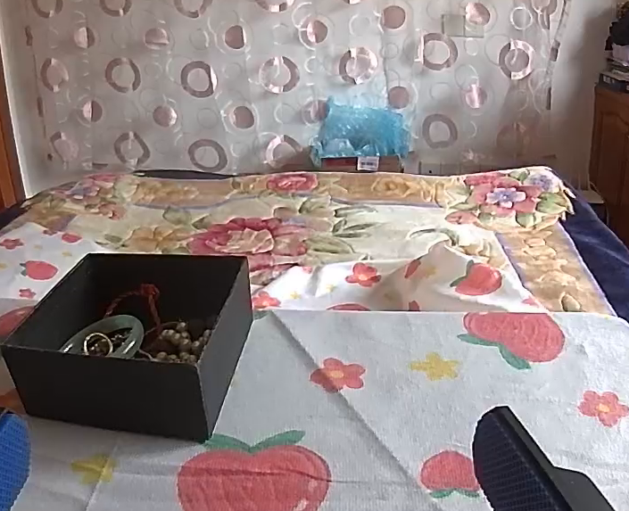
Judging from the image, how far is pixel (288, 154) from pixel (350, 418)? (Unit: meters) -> 1.95
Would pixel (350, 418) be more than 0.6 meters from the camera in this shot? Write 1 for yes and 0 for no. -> 0
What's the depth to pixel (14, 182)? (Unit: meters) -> 2.21
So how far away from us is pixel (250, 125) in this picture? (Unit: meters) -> 2.14
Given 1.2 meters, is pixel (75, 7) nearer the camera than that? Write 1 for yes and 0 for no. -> 0
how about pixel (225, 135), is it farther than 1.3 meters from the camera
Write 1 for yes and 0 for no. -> 1
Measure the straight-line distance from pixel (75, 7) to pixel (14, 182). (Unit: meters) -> 0.84
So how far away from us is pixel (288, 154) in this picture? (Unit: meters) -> 2.20
